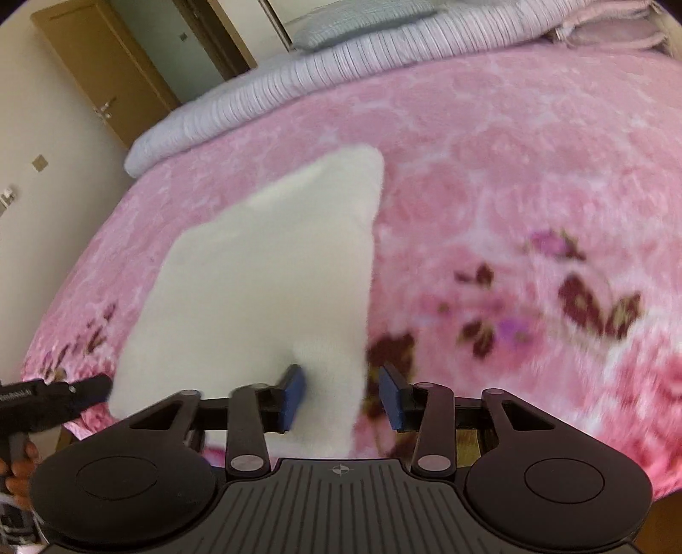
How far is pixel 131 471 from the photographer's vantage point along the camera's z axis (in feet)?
0.152

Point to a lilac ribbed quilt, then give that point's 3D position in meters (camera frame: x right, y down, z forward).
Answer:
(307,81), at (-0.088, -0.557, 0.692)

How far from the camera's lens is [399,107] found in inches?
19.51

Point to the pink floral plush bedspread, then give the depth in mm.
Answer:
[490, 179], 287 mm

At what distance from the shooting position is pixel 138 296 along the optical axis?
436 millimetres

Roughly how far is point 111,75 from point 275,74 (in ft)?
5.967

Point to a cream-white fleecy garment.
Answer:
[273,273]

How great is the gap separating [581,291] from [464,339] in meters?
0.094

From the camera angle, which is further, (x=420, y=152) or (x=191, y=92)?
(x=191, y=92)

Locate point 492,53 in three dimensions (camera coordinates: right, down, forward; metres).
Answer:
(0.362, -0.582, 0.534)

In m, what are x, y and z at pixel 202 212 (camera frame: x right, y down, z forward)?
(-0.256, -0.154, 0.537)

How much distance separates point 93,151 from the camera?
1.453m

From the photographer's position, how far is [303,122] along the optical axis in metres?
0.618

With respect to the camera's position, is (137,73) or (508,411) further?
(137,73)

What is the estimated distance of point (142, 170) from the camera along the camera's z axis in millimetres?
1049

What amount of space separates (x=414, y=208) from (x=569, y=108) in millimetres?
328

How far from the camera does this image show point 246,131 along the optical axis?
0.763m

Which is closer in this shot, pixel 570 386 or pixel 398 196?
pixel 570 386

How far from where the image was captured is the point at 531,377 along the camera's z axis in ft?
0.533

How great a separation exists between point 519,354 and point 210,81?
150.83 inches
